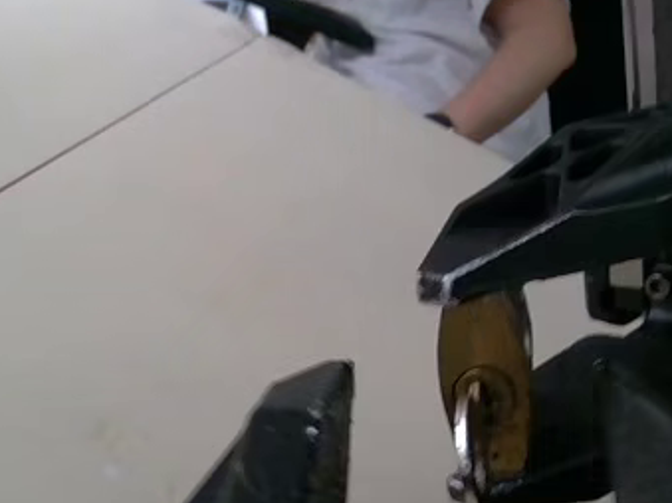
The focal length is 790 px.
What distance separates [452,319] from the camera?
0.100 m

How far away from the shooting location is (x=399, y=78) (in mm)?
975

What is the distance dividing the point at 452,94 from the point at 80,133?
25.07 inches

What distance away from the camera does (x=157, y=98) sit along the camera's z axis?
47.9cm

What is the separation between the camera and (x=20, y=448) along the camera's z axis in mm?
225

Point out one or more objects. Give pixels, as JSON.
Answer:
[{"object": "small silvery key", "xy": [458, 454]}]

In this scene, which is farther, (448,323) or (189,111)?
(189,111)

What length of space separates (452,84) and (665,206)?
887mm

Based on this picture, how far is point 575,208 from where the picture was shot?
3.94 inches

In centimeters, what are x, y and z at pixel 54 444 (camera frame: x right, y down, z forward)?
(-8.2, 5.7, 23.0)

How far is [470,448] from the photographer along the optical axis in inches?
4.08

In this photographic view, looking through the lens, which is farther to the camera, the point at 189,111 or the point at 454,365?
the point at 189,111

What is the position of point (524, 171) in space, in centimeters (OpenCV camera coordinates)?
(2.9, -1.2, 11.8)

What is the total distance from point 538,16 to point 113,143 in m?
0.681

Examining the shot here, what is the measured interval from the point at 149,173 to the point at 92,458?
0.192m

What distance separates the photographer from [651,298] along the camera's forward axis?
0.474 feet

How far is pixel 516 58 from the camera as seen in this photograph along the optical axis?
0.937 metres
